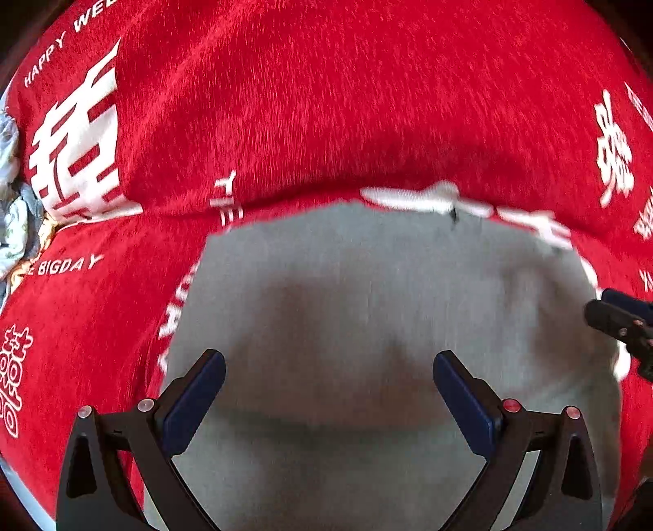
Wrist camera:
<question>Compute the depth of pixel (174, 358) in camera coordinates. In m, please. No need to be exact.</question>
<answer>It's 0.15 m away.</answer>
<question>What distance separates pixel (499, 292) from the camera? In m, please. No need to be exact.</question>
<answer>I'd estimate 0.18 m.</answer>
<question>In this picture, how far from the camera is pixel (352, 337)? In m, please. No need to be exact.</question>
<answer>Roughly 0.16 m from the viewpoint.</answer>
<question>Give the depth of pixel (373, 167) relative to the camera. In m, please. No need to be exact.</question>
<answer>The depth is 0.23 m.</answer>
